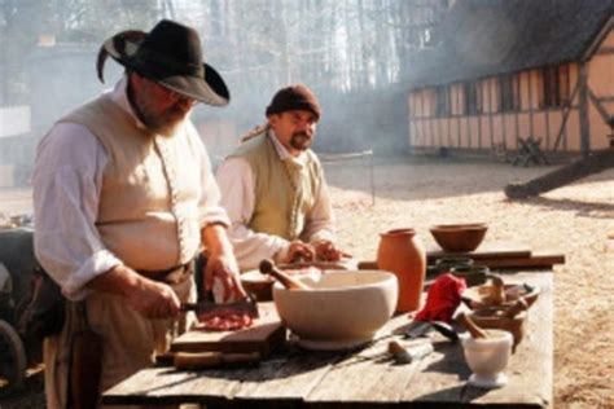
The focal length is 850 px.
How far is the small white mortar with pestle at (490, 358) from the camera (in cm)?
194.3
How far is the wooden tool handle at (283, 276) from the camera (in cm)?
234.8
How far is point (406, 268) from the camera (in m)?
2.689
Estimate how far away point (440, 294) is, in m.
2.570
